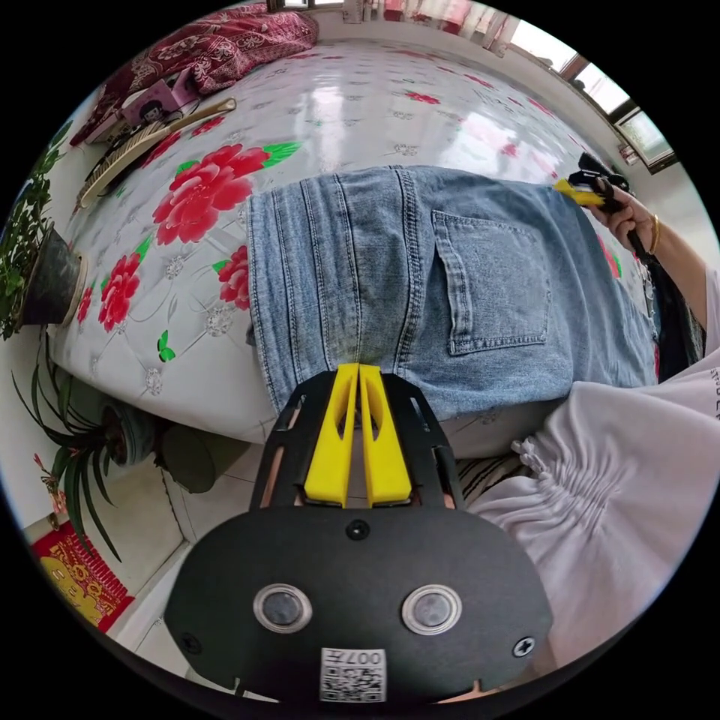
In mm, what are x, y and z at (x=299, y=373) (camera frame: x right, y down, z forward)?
(-40, 5, 130)

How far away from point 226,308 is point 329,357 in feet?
0.37

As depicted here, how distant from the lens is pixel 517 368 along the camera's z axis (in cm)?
13.9

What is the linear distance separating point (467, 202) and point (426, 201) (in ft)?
0.18

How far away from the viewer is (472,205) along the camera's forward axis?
0.14 metres

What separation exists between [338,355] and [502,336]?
0.394ft

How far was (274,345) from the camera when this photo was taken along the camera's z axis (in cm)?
12.2

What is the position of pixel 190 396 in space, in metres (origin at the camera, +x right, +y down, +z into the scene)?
(-0.158, 0.028, 0.154)

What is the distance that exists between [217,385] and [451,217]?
0.24 metres

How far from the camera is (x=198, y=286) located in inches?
6.23

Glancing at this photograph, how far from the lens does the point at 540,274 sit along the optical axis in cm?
14.5

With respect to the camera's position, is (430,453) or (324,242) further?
(324,242)

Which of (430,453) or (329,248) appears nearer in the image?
(430,453)

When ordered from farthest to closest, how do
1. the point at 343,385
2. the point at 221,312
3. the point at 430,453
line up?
the point at 221,312 > the point at 343,385 > the point at 430,453

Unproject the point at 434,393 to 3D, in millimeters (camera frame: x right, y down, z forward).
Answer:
(49, 19, 137)

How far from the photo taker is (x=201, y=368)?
15.6 cm

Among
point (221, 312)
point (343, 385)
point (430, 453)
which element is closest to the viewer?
point (430, 453)

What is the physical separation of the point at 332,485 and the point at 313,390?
1.89 inches

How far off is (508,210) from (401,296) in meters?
0.17

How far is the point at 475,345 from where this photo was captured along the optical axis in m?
0.13

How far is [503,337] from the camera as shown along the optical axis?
0.14 meters

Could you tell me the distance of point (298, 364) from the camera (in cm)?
12.8

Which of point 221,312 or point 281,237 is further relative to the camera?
point 221,312
